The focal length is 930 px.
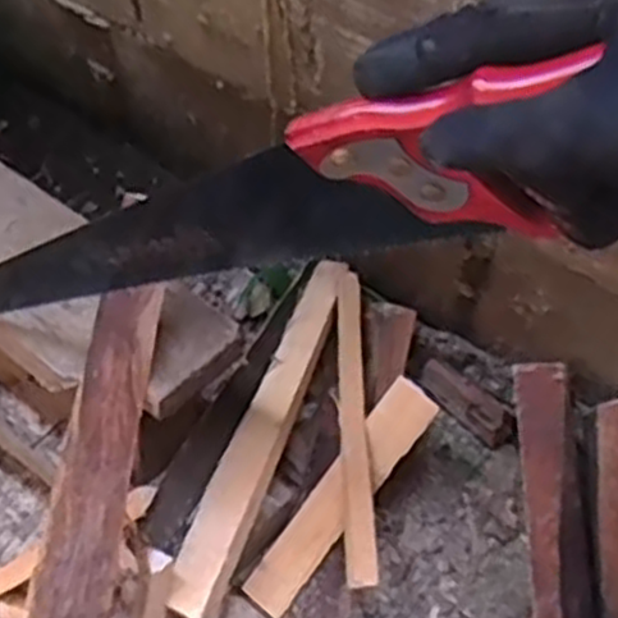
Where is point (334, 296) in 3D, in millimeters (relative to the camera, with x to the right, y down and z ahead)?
(22, -11, 790)

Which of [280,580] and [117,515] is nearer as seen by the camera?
[117,515]

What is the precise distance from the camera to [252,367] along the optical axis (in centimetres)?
73.1

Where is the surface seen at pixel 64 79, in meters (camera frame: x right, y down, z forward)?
(-0.242, -0.227, 0.917)

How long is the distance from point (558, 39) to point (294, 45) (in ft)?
1.094

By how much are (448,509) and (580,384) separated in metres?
0.147

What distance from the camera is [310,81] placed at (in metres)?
0.654

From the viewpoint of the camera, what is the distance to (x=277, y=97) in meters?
0.699

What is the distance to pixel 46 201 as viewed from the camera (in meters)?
0.672

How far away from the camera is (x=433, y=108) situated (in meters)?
0.352

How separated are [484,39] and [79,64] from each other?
0.614 m

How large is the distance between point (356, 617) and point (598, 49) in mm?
520

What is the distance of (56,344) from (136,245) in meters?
0.123

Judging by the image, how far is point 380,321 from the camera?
79.6cm

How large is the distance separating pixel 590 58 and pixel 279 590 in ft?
1.665

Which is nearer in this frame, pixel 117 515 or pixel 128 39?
pixel 117 515

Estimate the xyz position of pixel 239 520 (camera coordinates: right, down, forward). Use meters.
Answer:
(-0.048, 0.148, 0.652)

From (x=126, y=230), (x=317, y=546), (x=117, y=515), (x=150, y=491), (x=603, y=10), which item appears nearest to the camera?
(x=603, y=10)

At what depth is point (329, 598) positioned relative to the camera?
2.303 ft

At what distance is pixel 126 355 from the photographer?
0.566 m

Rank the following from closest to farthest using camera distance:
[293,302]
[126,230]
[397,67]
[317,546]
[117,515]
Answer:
[397,67], [126,230], [117,515], [317,546], [293,302]

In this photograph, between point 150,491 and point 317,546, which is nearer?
point 150,491

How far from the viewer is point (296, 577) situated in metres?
0.709
